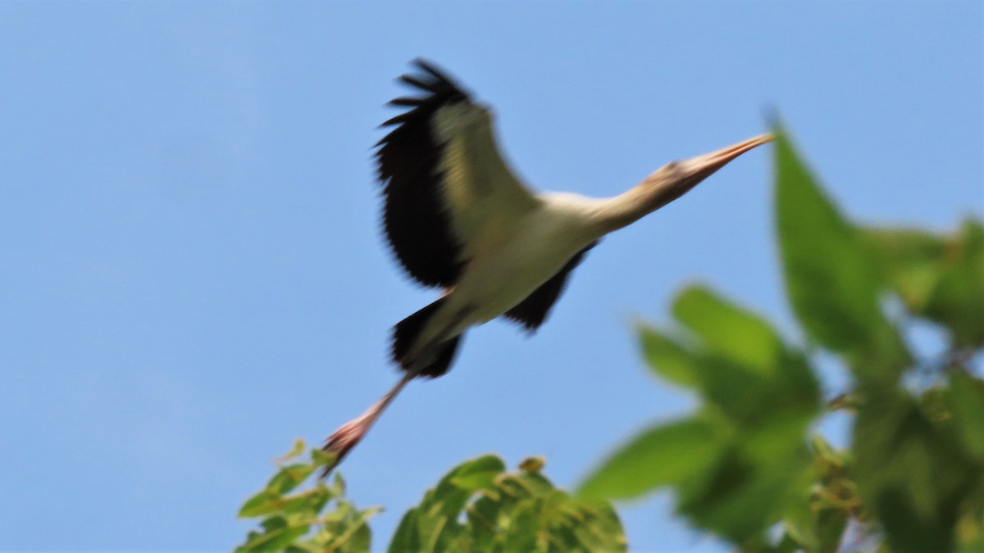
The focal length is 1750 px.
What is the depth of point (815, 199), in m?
1.462
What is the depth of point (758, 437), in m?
1.503
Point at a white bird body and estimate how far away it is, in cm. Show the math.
Position in the image: (486, 225)
Edges: (325, 446), (766, 135)
Apparent span = sqrt((766 - 325)**2 + (446 - 135)**2) = 540 px
Real span ~ 100.0 cm
Depth = focal length * real span / apparent span = 1750 * 100.0 / 540 = 324.1 cm
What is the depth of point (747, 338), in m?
1.492
